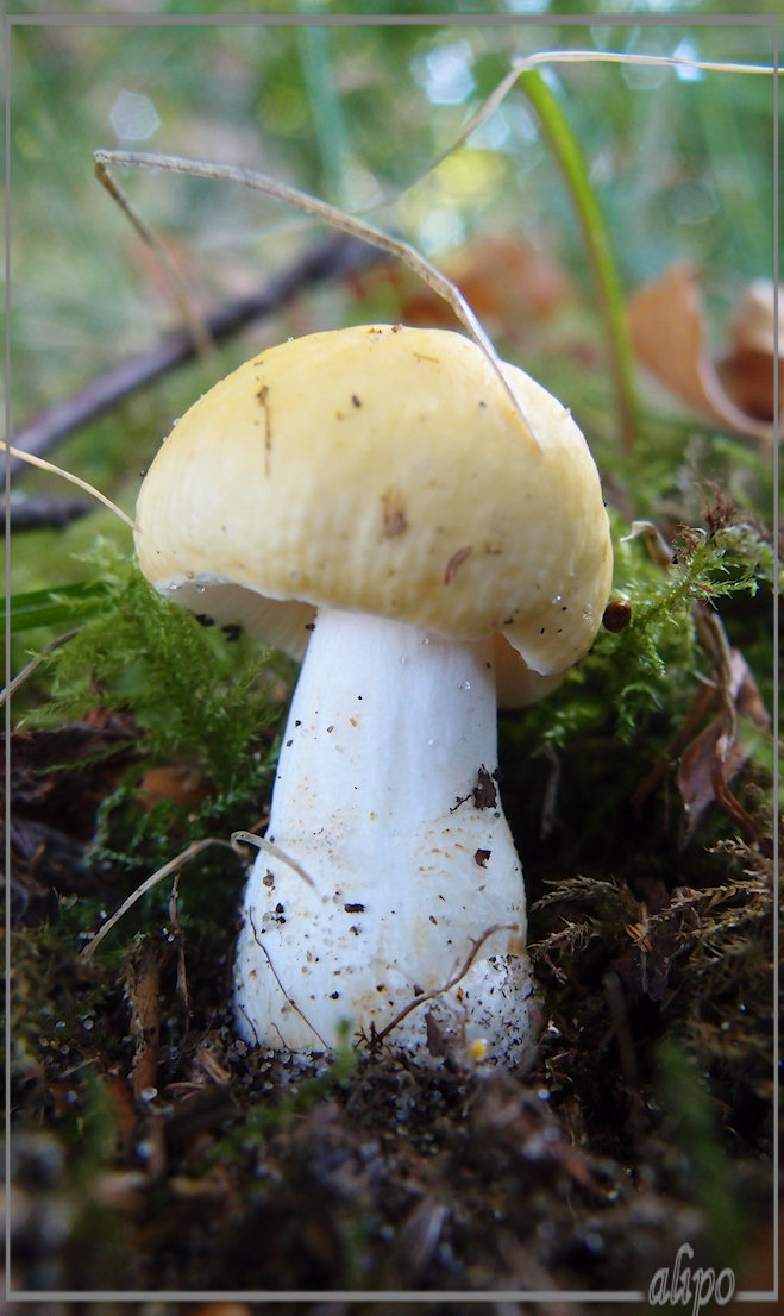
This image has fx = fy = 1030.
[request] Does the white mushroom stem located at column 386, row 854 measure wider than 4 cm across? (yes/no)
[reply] no
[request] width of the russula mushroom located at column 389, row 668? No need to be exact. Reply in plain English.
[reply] A gripper closing on the russula mushroom located at column 389, row 668 needs an opening of about 4 cm.
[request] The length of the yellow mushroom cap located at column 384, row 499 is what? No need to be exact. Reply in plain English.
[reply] At full length, the yellow mushroom cap located at column 384, row 499 measures close to 4 cm.
